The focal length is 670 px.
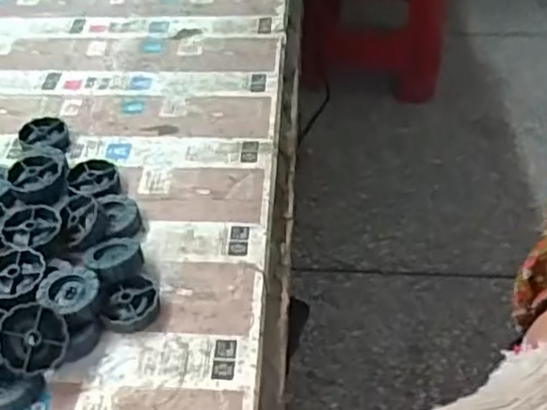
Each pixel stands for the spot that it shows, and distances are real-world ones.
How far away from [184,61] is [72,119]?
0.11 m

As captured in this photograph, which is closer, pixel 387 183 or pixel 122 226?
pixel 122 226

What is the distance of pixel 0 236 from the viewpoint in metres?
0.44

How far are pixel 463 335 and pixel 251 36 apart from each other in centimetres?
78.3

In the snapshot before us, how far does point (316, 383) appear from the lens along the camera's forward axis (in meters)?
1.15

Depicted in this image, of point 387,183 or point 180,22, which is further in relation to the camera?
point 387,183

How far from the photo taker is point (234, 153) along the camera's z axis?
0.52 metres

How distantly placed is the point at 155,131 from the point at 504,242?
98.5 centimetres

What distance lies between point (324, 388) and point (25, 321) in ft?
2.73

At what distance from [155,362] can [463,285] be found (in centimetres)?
97.2

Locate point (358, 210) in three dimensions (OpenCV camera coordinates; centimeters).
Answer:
(16.9, 1.0, 135.9)

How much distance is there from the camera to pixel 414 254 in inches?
51.64

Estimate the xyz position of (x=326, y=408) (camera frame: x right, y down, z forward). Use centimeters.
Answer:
(8.7, 33.8, 112.1)

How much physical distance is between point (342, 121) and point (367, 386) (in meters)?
0.55

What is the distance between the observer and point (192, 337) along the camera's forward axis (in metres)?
0.41

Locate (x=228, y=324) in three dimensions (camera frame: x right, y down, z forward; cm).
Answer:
(-2.8, 7.4, 41.6)

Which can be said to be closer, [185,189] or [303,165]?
[185,189]

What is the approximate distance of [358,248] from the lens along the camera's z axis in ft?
4.29

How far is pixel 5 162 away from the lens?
52.0 centimetres

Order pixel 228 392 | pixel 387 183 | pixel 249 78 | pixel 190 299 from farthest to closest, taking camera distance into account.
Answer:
pixel 387 183, pixel 249 78, pixel 190 299, pixel 228 392

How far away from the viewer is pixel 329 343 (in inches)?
46.62

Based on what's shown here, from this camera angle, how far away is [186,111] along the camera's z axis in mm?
562

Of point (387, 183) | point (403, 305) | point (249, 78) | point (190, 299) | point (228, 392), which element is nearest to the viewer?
point (228, 392)
